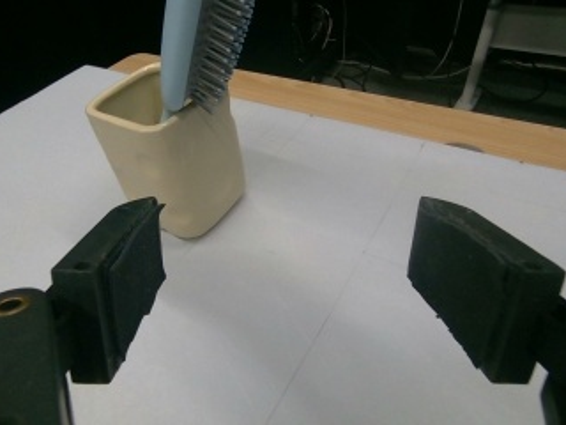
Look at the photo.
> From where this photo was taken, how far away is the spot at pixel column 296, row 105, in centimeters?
approximately 47.7cm
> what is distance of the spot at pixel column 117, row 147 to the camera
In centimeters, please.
approximately 25.1cm
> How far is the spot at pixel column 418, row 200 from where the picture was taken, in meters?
approximately 0.318m
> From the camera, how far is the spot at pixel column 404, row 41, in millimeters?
approximately 1592mm
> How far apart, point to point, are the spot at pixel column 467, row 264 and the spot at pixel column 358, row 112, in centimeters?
approximately 39.7cm
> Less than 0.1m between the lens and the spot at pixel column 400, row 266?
nope
